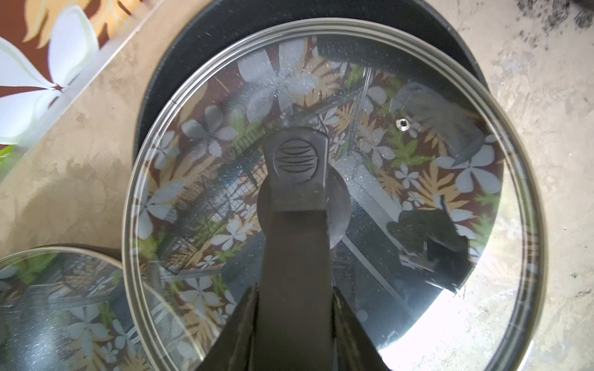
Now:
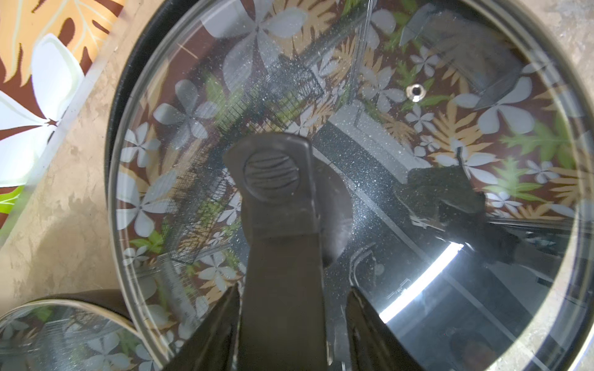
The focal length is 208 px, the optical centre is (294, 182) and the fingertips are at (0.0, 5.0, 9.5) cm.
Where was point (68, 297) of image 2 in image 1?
[73, 245]
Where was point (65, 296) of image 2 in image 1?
[69, 244]
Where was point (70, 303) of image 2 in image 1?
[75, 250]
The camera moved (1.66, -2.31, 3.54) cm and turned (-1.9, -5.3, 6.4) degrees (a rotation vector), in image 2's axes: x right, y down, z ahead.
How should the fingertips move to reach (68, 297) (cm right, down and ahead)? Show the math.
Match in image 1: (73, 245)
Lens distortion: small
Without the rotation = (73, 245) rotated by (1.9, 5.3, -6.4) degrees = (119, 253)
Disparity in x = 119 - 68 = 51 px
Pixels from centre = 119 - 294 = -175 px
Depth = (focal length * move right - pixels from centre * move ahead) / disparity = (208 * 1.66 - (-175) * 3.54) / 51 = (345.28 - (-619.5)) / 51 = 964.78 / 51 = 18.9 cm
Right of the camera ≈ -20.6 cm
Down from the camera ≈ 9.8 cm
From the fingertips = (right, down, depth) - fingertips = (-20.6, 9.8, 18.9) - (0.0, 5.0, 9.5) = (-20.6, 4.8, 9.4) cm
Is that point where the fingertips would close? no
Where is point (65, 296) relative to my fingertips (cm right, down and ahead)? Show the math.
Match in image 1: (69, 244)
Lens distortion: small
Without the rotation = (69, 244) rotated by (1.9, 5.3, -6.4) degrees = (116, 253)
Disparity in x = 116 - 65 = 51 px
Pixels from centre = 116 - 294 = -178 px
Depth = (focal length * move right - pixels from centre * move ahead) / disparity = (208 * 1.66 - (-178) * 3.54) / 51 = (345.28 - (-630.12)) / 51 = 975.4 / 51 = 19.1 cm
Right of the camera ≈ -21.1 cm
Down from the camera ≈ 9.9 cm
From the fingertips = (right, down, depth) - fingertips = (-21.1, 9.9, 19.1) - (0.0, 5.0, 9.5) = (-21.1, 4.9, 9.6) cm
Is that point where the fingertips would close? no
